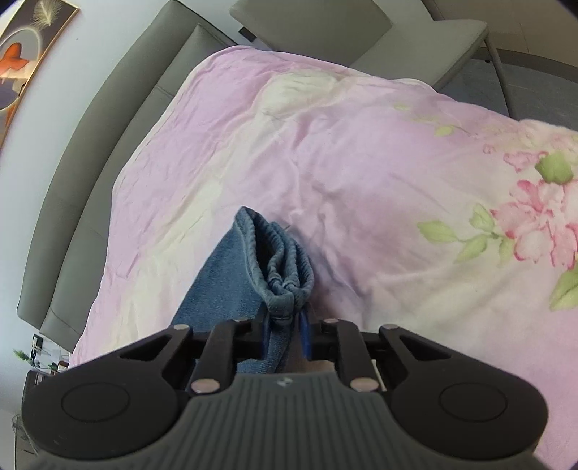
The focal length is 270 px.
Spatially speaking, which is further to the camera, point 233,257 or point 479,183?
point 233,257

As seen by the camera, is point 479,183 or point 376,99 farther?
point 376,99

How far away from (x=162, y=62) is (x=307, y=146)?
0.897 metres

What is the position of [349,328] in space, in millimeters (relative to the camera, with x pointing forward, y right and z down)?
(90, 21, 31)

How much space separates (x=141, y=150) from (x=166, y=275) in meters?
0.520

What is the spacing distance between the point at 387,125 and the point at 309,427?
0.264 meters

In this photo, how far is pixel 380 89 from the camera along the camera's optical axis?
362 mm

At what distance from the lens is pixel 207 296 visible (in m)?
0.281

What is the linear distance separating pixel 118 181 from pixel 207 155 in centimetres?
47.6

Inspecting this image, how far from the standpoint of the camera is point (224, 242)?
0.968ft

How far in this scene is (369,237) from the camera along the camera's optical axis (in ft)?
0.710

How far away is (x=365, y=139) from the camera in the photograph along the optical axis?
25.0 centimetres

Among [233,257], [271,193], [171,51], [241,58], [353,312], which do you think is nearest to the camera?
[353,312]

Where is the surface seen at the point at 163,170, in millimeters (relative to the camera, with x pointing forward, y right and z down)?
(644, -340, -193)

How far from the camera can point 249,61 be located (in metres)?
0.594

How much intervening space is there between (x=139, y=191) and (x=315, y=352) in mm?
774

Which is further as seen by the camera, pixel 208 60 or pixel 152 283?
pixel 208 60

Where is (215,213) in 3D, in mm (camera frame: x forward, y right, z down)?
(415, -118, -46)

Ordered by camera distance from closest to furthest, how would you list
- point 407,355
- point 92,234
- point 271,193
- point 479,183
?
point 407,355 → point 479,183 → point 271,193 → point 92,234

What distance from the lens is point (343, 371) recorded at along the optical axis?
63 mm

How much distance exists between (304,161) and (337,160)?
60 millimetres

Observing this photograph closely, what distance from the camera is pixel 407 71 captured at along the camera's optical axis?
55.9 centimetres

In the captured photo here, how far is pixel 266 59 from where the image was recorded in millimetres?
585
